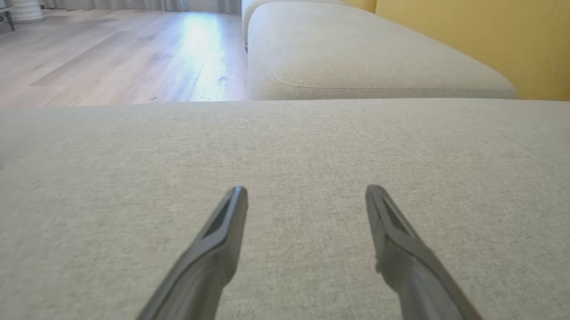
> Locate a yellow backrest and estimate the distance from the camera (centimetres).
(527, 16), 63.6 centimeters
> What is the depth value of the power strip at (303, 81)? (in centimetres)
No power strip in view
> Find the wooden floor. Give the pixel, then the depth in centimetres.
(84, 53), 183.4 centimeters
